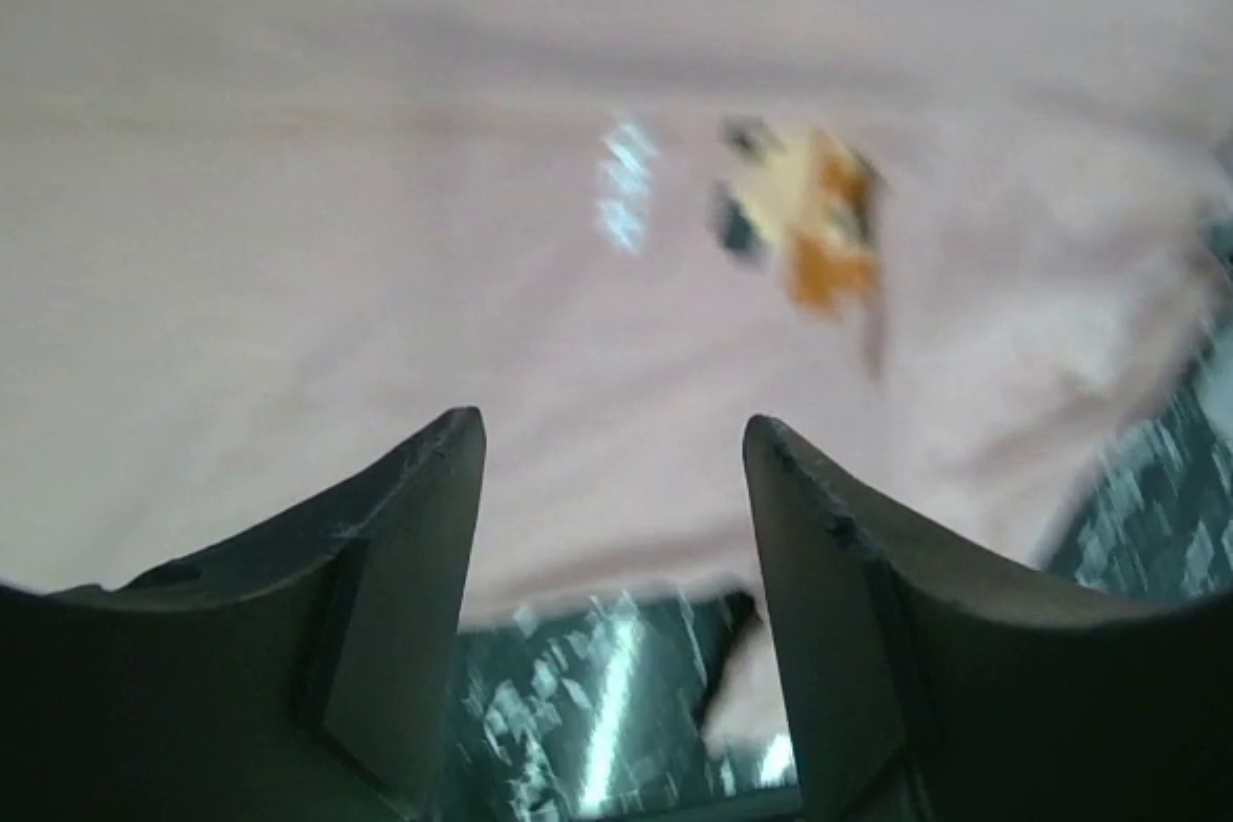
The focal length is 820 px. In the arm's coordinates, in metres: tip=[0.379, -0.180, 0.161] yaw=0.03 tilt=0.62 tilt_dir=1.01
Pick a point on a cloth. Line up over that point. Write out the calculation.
Cloth: pixel (292, 76)
Going straight down, the gripper lands at: (456, 238)
Gap right in the image: about -0.045 m
Gap up in the image: about 0.053 m
Image right, in the arm's axes = (cos(yaw), sin(yaw)) = (cos(0.03), sin(0.03)) = (1.000, 0.030)
Image up, in the arm's axes = (-sin(yaw), cos(yaw)) = (-0.030, 1.000)
Move = gap right * image right + gap up * image up = -0.045 * (1.000, 0.030) + 0.053 * (-0.030, 1.000) = (-0.047, 0.052) m
New position = tip + move = (0.379, -0.180) + (-0.047, 0.052) = (0.332, -0.128) m
Distance to move = sqrt((-0.047)^2 + 0.052^2) = 0.070 m
Lined up to begin with (within 0.02 m)? 0.070 >= 0.02, so no
